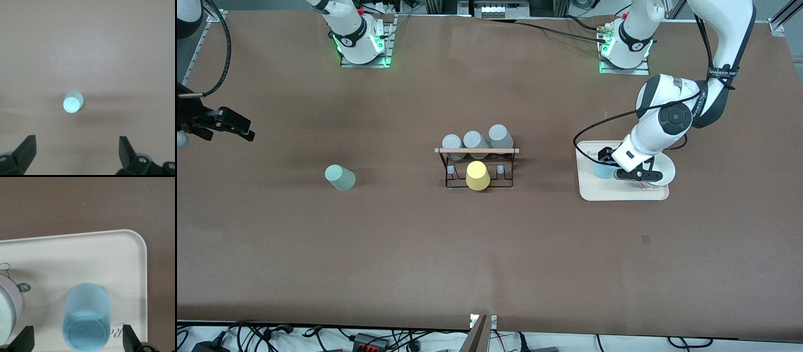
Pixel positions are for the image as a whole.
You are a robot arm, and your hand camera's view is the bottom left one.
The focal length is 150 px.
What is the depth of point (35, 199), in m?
0.219
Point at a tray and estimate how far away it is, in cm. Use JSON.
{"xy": [79, 250], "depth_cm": 23.2}
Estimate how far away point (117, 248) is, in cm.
23.1
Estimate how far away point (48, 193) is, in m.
0.218
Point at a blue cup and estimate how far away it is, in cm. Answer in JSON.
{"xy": [87, 318], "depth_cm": 16.2}
